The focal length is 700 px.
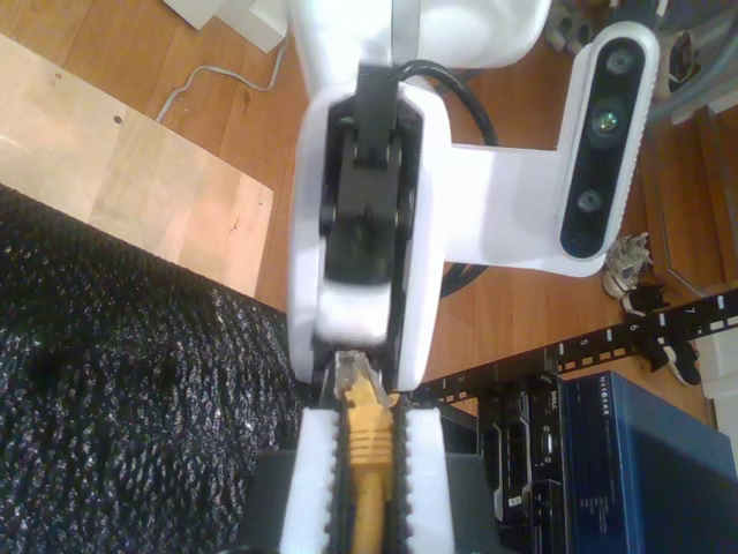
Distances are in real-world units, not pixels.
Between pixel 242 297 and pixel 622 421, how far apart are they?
0.322 m

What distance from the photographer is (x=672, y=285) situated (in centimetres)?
318.4

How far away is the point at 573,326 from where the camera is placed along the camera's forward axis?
2.649 m

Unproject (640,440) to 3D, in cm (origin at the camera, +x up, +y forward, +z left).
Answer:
(-12.8, 54.9, -20.4)

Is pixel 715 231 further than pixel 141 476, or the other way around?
pixel 715 231

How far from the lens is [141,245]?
64.9 centimetres

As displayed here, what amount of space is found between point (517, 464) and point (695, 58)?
3.363m

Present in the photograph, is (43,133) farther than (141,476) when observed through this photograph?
Yes

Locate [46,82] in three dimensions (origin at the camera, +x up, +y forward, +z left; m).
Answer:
(0.174, 0.640, 0.299)

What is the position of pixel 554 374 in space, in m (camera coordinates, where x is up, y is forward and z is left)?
(-0.083, 0.586, -0.147)

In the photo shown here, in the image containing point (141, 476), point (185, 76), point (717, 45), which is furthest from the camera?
point (717, 45)

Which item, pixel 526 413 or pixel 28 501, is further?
pixel 526 413

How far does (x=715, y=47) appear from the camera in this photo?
3.335 m

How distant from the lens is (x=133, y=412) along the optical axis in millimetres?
505

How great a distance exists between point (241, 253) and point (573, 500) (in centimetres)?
39.7

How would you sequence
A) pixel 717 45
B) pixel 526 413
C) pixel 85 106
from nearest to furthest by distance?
pixel 526 413
pixel 85 106
pixel 717 45

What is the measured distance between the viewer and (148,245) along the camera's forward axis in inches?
25.78

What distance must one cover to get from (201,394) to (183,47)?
1431 mm

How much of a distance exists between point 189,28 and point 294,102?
13.23 inches

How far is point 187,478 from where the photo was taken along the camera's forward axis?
0.519 meters

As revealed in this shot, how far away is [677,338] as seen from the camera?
0.542 meters

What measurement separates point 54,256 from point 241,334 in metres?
0.157

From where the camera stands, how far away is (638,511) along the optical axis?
20.24 inches
